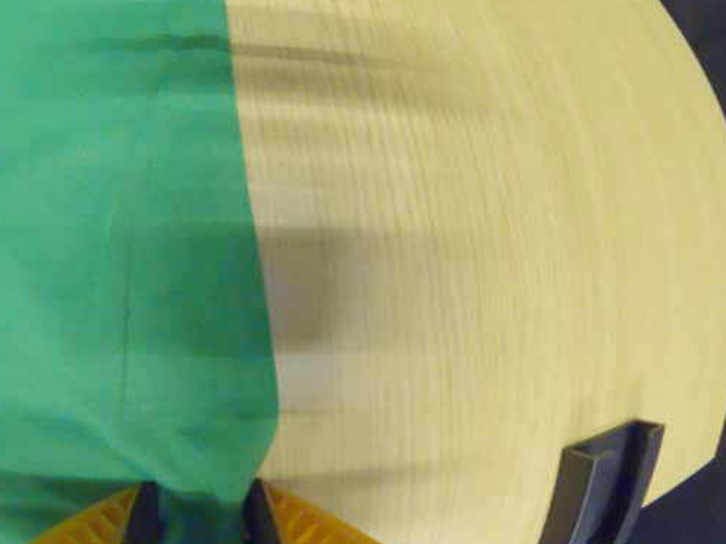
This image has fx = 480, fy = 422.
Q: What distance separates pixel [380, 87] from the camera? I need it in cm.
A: The depth of pixel [380, 87] is 16.1 centimeters.
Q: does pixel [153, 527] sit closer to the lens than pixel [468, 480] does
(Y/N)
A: Y
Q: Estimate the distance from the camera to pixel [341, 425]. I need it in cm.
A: The z-distance from the camera to pixel [341, 425] is 14.5 centimeters.
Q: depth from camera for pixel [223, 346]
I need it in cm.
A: The range from the camera to pixel [223, 346] is 13.3 centimeters.
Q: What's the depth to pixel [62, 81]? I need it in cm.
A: The distance from the camera to pixel [62, 81] comes out to 12.3 centimeters.
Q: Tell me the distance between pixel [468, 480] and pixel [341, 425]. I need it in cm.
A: The actual distance between pixel [468, 480] and pixel [341, 425] is close to 6.1 centimeters.
